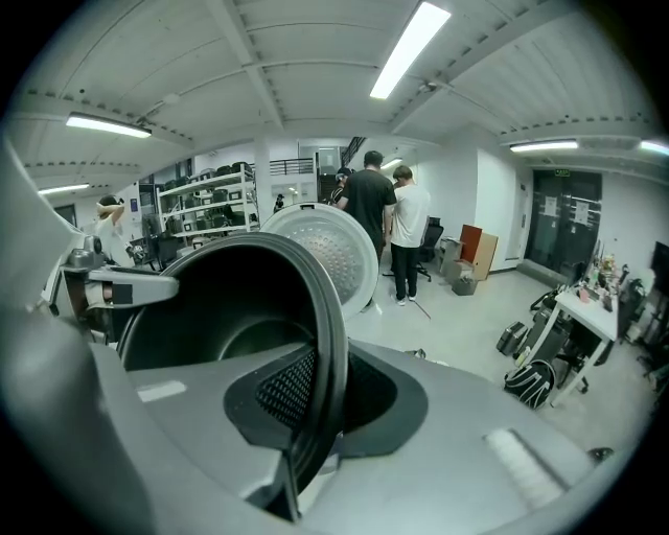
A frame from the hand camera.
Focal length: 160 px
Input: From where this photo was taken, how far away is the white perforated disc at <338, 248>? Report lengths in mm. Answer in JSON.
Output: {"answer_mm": 305}
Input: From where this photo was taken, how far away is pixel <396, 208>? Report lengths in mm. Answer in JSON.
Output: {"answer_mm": 1660}
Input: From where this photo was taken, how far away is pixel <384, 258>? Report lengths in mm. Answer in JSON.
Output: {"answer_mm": 3278}
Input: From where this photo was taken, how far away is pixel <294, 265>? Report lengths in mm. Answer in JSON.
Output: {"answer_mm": 117}
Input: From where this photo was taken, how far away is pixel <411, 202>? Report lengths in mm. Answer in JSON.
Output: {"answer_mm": 1544}
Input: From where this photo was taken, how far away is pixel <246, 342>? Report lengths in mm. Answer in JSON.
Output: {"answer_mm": 157}
